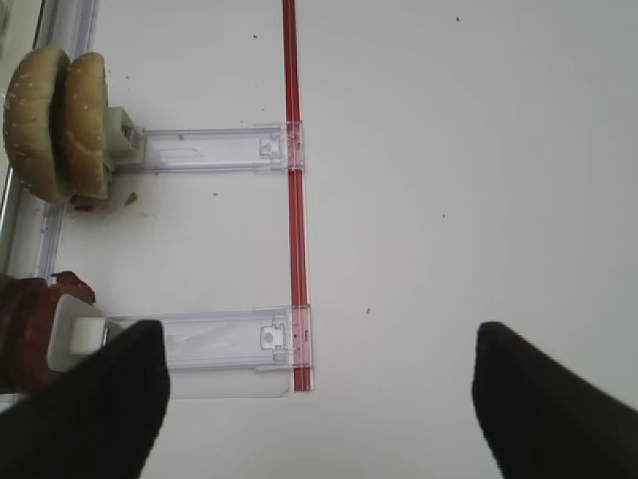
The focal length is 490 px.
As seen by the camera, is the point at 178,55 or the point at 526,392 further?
the point at 178,55

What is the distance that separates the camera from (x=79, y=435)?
8.0cm

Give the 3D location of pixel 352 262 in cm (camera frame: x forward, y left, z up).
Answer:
(32.8, -2.1, -2.6)

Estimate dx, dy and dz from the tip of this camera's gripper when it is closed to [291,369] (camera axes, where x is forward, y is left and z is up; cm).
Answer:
(18.1, 1.8, -5.6)

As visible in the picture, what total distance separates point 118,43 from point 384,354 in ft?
1.026

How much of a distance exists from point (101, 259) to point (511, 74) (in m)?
0.336

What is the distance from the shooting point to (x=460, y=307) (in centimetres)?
31.9

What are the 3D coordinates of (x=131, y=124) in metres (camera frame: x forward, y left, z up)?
(0.331, 0.129, 0.068)

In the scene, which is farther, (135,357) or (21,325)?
(21,325)

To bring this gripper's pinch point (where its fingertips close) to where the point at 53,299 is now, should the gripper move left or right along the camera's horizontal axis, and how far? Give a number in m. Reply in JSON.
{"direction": "left", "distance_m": 0.136}

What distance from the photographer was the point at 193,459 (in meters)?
0.281

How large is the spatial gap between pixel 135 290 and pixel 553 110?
0.333 meters

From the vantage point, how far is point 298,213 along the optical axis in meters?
0.340

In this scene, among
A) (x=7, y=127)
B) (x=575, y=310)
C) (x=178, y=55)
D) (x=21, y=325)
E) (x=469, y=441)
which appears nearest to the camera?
(x=21, y=325)

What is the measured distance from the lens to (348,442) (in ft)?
0.941

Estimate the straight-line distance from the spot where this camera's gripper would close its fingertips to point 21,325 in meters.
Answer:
0.193

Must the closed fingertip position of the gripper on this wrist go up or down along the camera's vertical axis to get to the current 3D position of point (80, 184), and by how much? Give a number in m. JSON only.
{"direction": "up", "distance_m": 0.057}

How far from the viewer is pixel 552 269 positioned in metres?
0.331

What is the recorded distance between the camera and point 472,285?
32.5 cm

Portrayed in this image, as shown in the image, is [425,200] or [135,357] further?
[425,200]

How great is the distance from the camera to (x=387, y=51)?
0.395 metres

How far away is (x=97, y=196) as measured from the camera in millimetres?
304

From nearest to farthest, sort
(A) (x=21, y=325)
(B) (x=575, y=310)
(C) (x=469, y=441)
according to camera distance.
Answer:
1. (A) (x=21, y=325)
2. (C) (x=469, y=441)
3. (B) (x=575, y=310)

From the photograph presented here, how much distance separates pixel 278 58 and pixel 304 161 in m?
0.095

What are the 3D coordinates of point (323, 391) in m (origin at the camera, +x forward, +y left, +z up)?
(0.297, -0.001, -0.102)

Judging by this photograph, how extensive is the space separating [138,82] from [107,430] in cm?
33.7

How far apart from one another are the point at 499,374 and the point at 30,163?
0.874 ft
